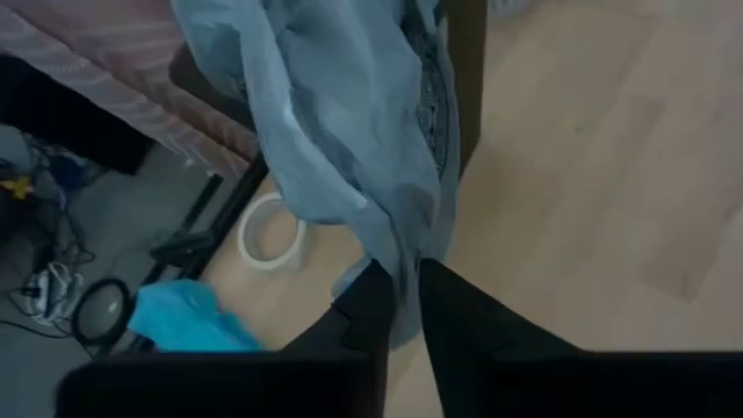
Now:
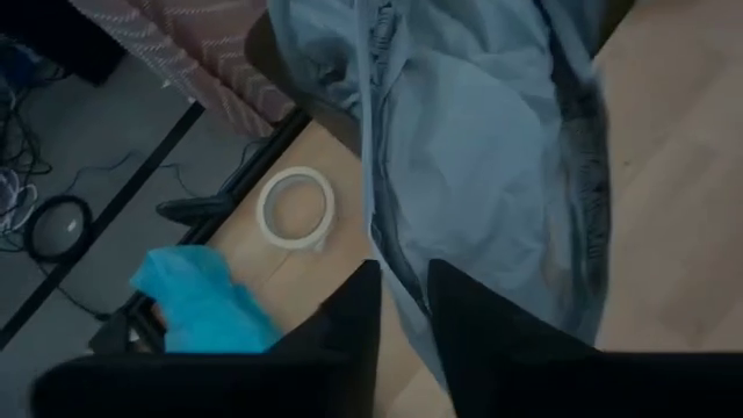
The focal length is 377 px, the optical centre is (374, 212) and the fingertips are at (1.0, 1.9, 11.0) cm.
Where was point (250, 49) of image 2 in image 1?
[173, 70]
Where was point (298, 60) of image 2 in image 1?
[217, 74]
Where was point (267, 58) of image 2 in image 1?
[192, 79]
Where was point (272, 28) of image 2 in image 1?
[189, 48]
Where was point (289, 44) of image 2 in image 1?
[201, 58]
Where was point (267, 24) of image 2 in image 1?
[186, 48]
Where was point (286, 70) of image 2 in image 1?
[211, 86]
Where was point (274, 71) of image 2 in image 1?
[203, 91]
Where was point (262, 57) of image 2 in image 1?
[186, 78]
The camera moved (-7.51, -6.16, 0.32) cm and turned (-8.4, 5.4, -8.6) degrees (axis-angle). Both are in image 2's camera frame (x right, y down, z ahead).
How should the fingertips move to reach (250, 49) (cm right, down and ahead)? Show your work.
Same point in image 1: (173, 70)
Lens distortion: small
Without the rotation = (173, 70) rotated by (8.4, -5.4, 8.6) degrees = (138, -44)
Parallax in x = 138 - 250 = -112 px
Pixels from centre = 138 - 374 = -236 px
Depth = (focal length * move right - pixels from centre * move ahead) / parallax = (377 * (-7.51) - (-236) * 0.32) / (-112) = (-2831.27 - (-75.52)) / (-112) = -2755.75 / (-112) = 24.6 cm
Right of the camera = (x - centre x) * depth / focal length = (250 - 374) * 24.6 / 377 = -8.1 cm
Down from the camera = (y - centre y) * depth / focal length = (49 - 212) * 24.6 / 377 = -10.6 cm
Offset = (right, down, depth) - fingertips = (-8.1, -10.6, 24.6) - (1.0, 1.9, 11.0) = (-9.1, -12.5, 13.6) cm
Between the fingers? no
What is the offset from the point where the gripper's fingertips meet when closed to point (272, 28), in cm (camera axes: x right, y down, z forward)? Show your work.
Same point in image 1: (189, 48)
Lens distortion: small
Without the rotation = (189, 48) rotated by (8.4, -5.4, 8.6) degrees = (159, -67)
Parallax in x = 159 - 272 = -113 px
Pixels from centre = 159 - 374 = -215 px
Depth = (focal length * move right - pixels from centre * move ahead) / parallax = (377 * (-7.51) - (-215) * 0.32) / (-113) = (-2831.27 - (-68.8)) / (-113) = -2762.47 / (-113) = 24.4 cm
Right of the camera = (x - centre x) * depth / focal length = (272 - 374) * 24.4 / 377 = -6.6 cm
Down from the camera = (y - centre y) * depth / focal length = (28 - 212) * 24.4 / 377 = -11.9 cm
Offset = (right, down, depth) - fingertips = (-6.6, -11.9, 24.4) - (1.0, 1.9, 11.0) = (-7.6, -13.8, 13.4) cm
Between the fingers? no
